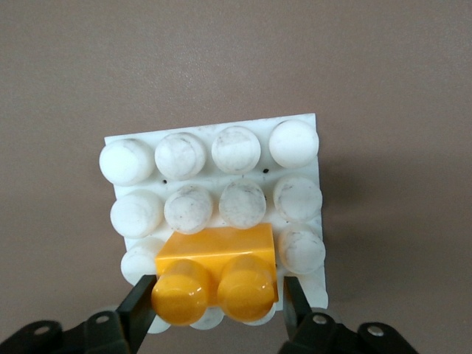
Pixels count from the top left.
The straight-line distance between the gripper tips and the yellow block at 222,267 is 3 centimeters.
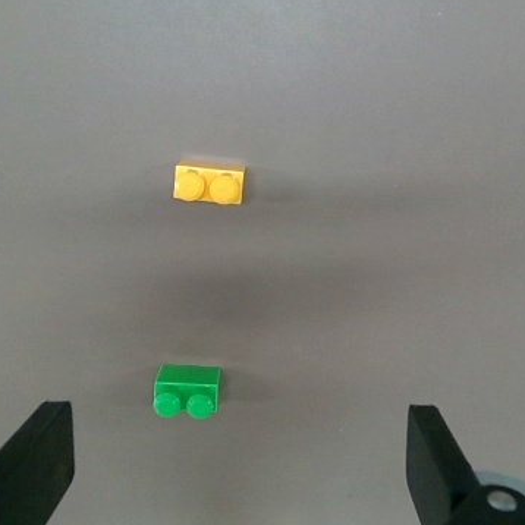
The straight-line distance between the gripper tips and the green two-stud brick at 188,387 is 42 centimeters.
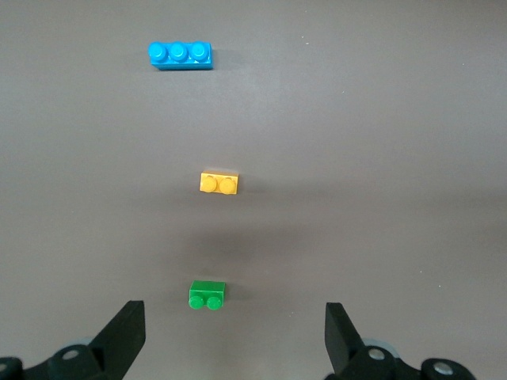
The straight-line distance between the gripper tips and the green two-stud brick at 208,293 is 42 centimeters.
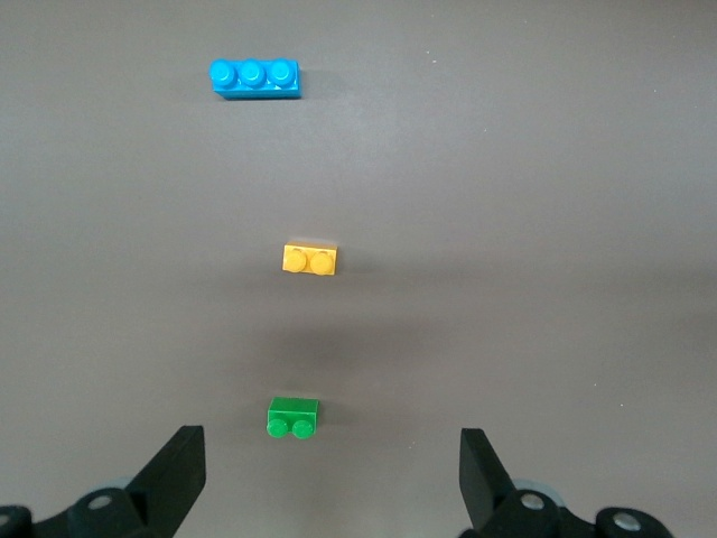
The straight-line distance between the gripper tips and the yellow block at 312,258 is 37 centimeters.
